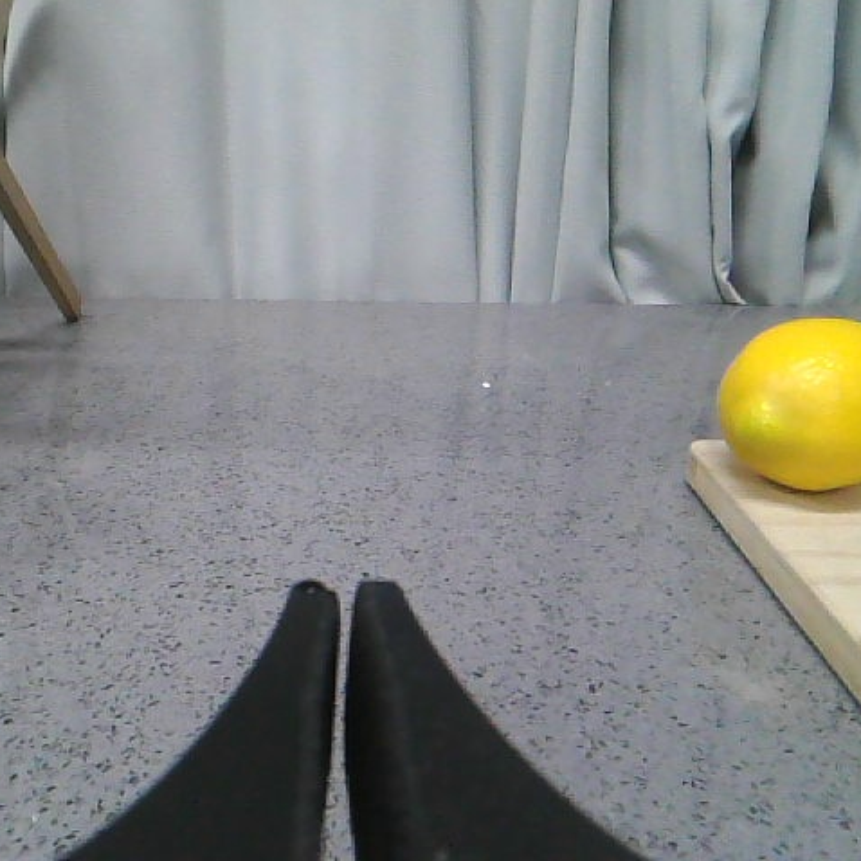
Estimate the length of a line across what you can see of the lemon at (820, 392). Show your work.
Actual size ≈ 6.7 cm
Edges: (820, 317), (820, 489)
Size in pixels = 489 − 317 = 172 px
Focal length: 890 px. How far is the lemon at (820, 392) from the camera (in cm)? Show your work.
Distance = focal length × actual size / size in pixels = 890 × 6.7 / 172 = 34.7 cm
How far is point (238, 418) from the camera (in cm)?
46.7
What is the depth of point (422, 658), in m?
0.09
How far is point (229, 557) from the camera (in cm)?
33.5
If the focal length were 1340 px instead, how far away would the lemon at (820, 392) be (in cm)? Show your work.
Distance = focal length × actual size / size in pixels = 1340 × 6.7 / 172 = 52.2 cm
